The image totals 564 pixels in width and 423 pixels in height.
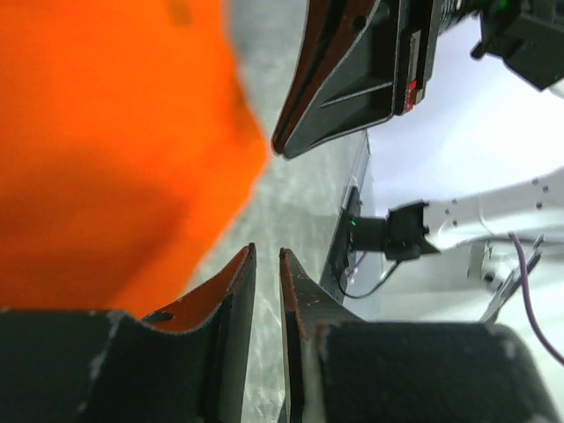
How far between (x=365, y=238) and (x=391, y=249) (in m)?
0.048

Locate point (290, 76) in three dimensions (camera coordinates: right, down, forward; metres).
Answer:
(0.010, -0.148, 0.371)

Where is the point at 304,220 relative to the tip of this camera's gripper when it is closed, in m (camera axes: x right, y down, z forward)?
(0.035, -0.009, 0.278)

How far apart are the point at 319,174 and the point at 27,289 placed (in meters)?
0.389

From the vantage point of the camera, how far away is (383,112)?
0.732 feet

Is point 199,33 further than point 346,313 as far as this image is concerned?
Yes

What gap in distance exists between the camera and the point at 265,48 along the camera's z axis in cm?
31.6

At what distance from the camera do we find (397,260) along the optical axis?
55.8cm

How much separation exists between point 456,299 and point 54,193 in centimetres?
131.5

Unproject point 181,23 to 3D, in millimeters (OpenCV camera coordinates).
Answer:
(-49, -94, 169)

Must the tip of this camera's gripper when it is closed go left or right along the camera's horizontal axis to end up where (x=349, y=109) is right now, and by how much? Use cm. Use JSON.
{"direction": "right", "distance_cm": 5.0}

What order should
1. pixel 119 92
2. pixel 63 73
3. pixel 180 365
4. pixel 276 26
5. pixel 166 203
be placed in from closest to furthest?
pixel 180 365 → pixel 63 73 → pixel 119 92 → pixel 166 203 → pixel 276 26

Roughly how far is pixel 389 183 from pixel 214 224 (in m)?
0.750

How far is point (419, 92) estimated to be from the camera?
0.716 feet

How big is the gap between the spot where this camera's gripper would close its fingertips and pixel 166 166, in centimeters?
7.0

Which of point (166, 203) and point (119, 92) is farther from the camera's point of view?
point (166, 203)

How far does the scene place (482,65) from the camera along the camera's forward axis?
0.632 metres

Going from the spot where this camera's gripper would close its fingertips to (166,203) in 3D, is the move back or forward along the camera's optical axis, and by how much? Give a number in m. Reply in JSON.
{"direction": "forward", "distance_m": 0.024}

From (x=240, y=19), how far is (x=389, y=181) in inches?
26.81

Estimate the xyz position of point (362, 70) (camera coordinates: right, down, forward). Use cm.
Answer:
(4.9, -8.6, 20.6)

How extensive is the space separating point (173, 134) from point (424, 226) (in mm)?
443

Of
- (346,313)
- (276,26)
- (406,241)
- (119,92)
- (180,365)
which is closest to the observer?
(180,365)

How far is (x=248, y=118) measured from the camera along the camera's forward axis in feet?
0.771

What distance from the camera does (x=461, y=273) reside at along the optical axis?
1.118 m

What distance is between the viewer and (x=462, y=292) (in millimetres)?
1169

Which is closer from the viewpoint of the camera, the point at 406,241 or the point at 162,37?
the point at 162,37

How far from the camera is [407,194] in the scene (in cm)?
88.4
